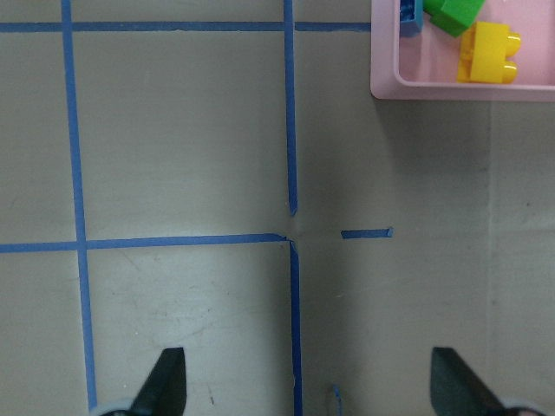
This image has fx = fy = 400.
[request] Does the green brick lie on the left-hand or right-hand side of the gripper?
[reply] right
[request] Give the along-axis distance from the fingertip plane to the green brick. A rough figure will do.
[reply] 12 inches
